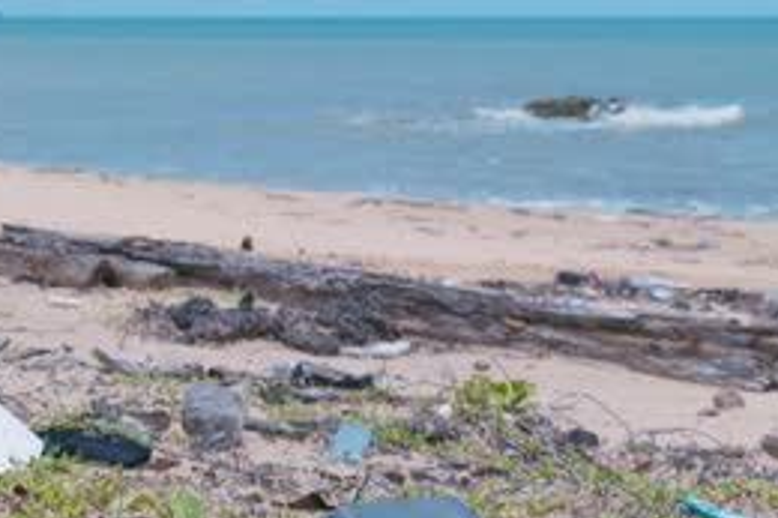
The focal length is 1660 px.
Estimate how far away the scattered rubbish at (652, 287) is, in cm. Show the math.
Opposite edges: (624, 280), (678, 293)
Actual size ≈ 35.2 cm
Size in pixels = √((678 - 624)² + (293 - 280)²) = 56 px
Depth = focal length · actual size / size in pixels = 1660 · 35.2 / 56 = 1043.4 cm
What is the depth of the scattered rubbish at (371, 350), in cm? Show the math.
Opposite edges: (340, 354), (412, 347)
Actual size ≈ 32.7 cm
Size in pixels = √((412 - 340)² + (354 - 347)²) = 72 px
Depth = focal length · actual size / size in pixels = 1660 · 32.7 / 72 = 753.9 cm
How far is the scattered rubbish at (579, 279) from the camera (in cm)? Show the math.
Opposite edges: (554, 278), (599, 278)
Actual size ≈ 28.6 cm
Size in pixels = 599 - 554 = 45 px
Depth = focal length · actual size / size in pixels = 1660 · 28.6 / 45 = 1055.0 cm
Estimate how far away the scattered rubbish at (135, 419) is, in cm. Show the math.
Opposite edges: (90, 409), (170, 425)
Actual size ≈ 26.9 cm
Size in pixels = √((170 - 90)² + (425 - 409)²) = 82 px
Depth = focal length · actual size / size in pixels = 1660 · 26.9 / 82 = 544.6 cm
